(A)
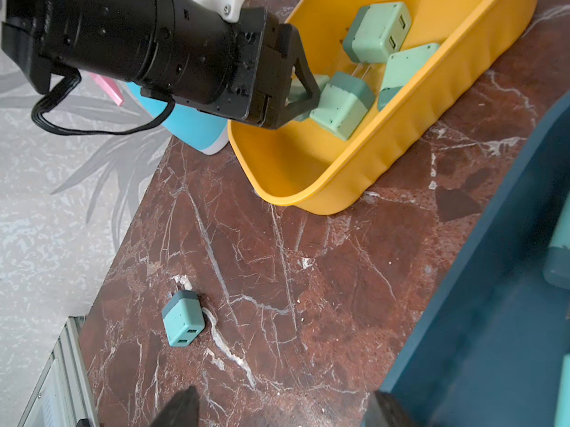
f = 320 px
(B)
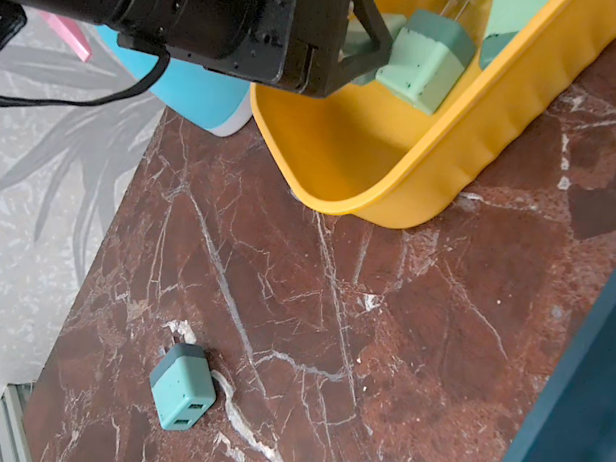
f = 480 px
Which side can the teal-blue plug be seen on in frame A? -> left
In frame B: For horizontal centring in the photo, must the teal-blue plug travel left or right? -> right
